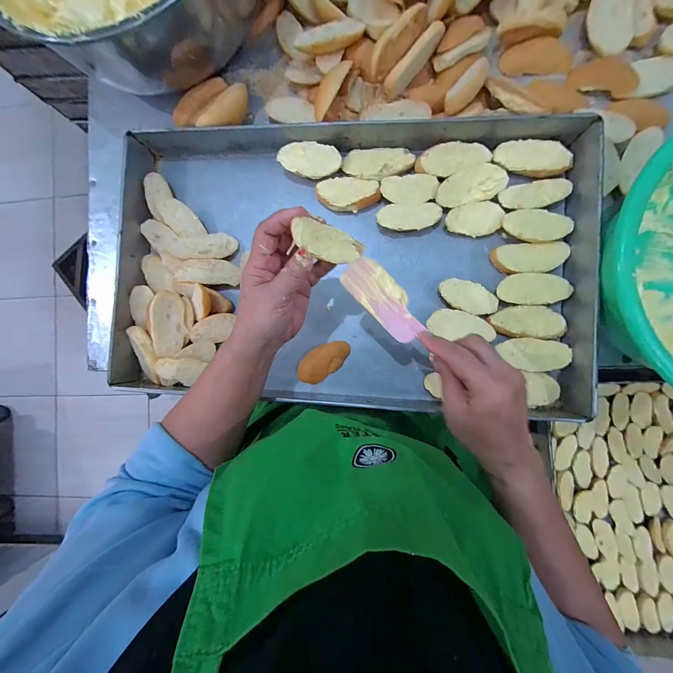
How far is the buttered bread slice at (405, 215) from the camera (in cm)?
38.8
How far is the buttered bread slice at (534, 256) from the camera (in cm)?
37.1
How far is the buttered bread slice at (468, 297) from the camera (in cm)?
38.2
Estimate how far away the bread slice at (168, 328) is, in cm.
39.7
